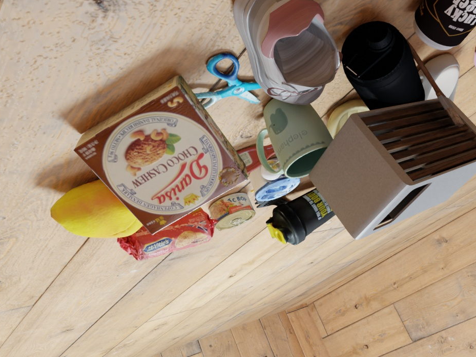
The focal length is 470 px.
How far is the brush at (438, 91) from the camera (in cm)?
65.3
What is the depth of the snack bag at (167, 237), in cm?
85.2
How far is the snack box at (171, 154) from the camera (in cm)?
55.9
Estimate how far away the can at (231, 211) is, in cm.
94.1
